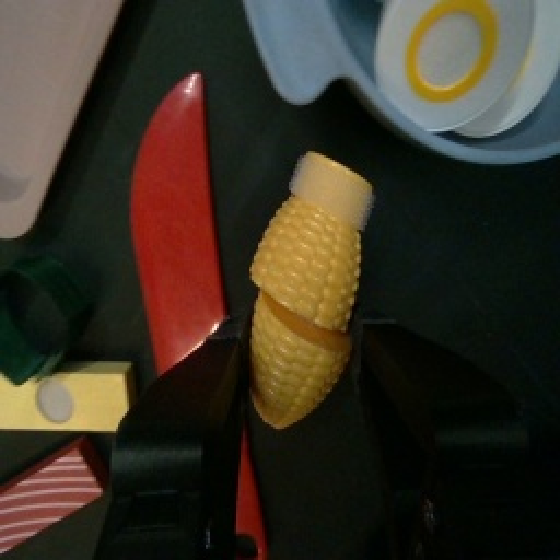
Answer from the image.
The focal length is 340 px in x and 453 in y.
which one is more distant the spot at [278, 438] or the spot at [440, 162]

The spot at [278, 438] sits farther back.

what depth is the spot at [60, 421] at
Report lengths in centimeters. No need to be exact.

It's 17 cm away.

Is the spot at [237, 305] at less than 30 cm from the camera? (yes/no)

yes

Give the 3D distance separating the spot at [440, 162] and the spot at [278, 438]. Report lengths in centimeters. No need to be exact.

About 13 cm.

